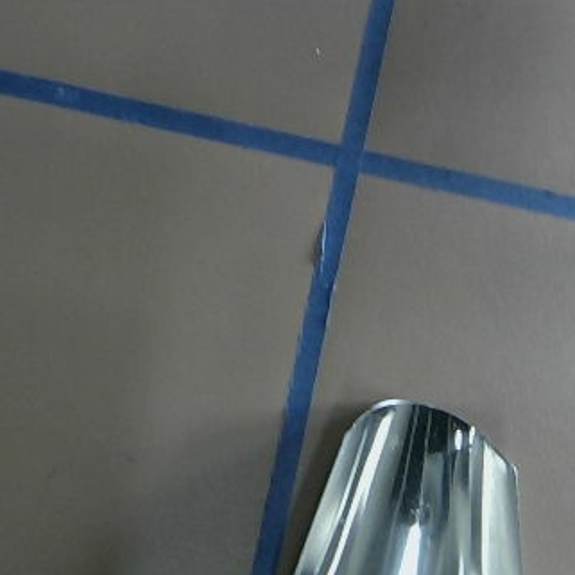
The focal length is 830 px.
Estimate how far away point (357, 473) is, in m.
0.334
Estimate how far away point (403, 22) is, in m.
0.354
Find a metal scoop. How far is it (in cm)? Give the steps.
Pixel: (414, 527)
Edges: (319, 504), (516, 504)
Size in pixels = 516 - 319 = 197 px
Actual size: about 8.3 cm
Distance from the camera = focal length * actual size / size in pixels = 830 * 8.3 / 197 = 35.0 cm
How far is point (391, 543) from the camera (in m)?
0.328
